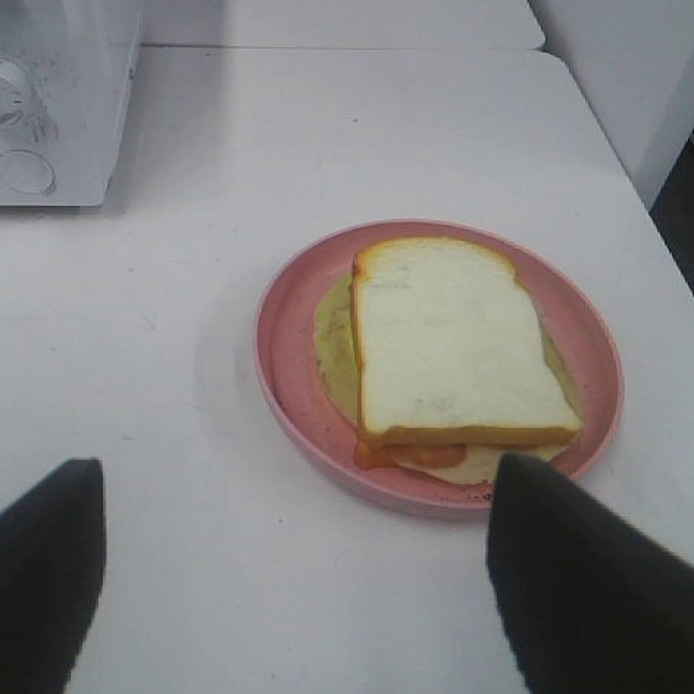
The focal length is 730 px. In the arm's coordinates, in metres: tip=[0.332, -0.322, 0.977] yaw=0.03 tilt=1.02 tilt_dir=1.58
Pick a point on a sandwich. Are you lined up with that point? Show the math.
Sandwich: at (455, 359)
Going straight down, the gripper lands: below the image
Gap right in the image ≈ 0.098 m
Gap up in the image ≈ 0.172 m
Image right, in the arm's axes = (cos(yaw), sin(yaw)) = (cos(0.03), sin(0.03)) = (1.000, 0.030)
Image up, in the arm's axes = (-sin(yaw), cos(yaw)) = (-0.030, 1.000)
Move = gap right × image right + gap up × image up = 0.098 × (1.000, 0.030) + 0.172 × (-0.030, 1.000) = (0.093, 0.175) m
Goal = tip + move = (0.332, -0.322) + (0.093, 0.175) = (0.425, -0.147) m
Length of the move = √(0.093² + 0.175²) = 0.198 m
Lined up (within 0.02 m)? 0.198 ≥ 0.02, so no
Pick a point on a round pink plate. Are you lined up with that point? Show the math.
Round pink plate: at (287, 347)
Going straight down, the gripper lands: below the image
Gap right in the image ≈ 0.010 m
Gap up in the image ≈ 0.210 m
Image right, in the arm's axes = (cos(yaw), sin(yaw)) = (cos(0.03), sin(0.03)) = (1.000, 0.030)
Image up, in the arm's axes = (-sin(yaw), cos(yaw)) = (-0.030, 1.000)
Move = gap right × image right + gap up × image up = 0.010 × (1.000, 0.030) + 0.210 × (-0.030, 1.000) = (0.004, 0.210) m
Goal = tip + move = (0.332, -0.322) + (0.004, 0.210) = (0.336, -0.112) m
Length of the move = √(0.004² + 0.210²) = 0.210 m
Lined up (within 0.02 m)? 0.210 ≥ 0.02, so no
